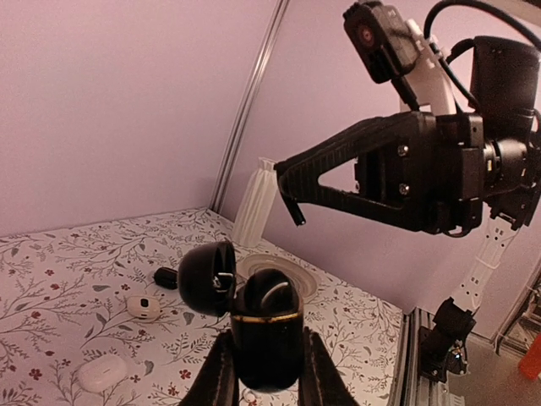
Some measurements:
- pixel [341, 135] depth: 15.8 centimetres
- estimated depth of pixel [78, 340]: 30.1 centimetres
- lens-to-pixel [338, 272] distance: 82.3 centimetres
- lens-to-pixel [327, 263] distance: 83.7 centimetres
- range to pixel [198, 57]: 67.9 centimetres
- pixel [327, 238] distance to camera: 83.3 centimetres
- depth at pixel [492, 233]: 40.5 centimetres
